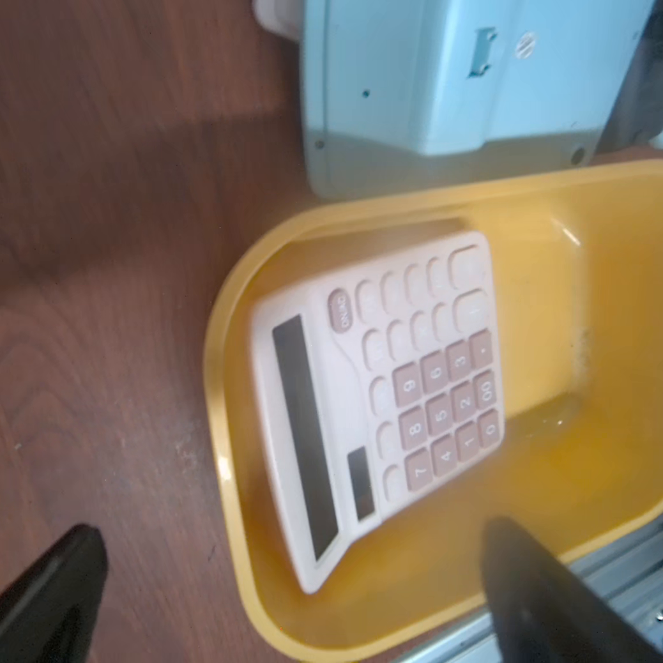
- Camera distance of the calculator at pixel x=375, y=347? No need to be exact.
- About 18 cm from the camera.
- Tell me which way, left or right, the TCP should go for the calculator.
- I'm going with right.
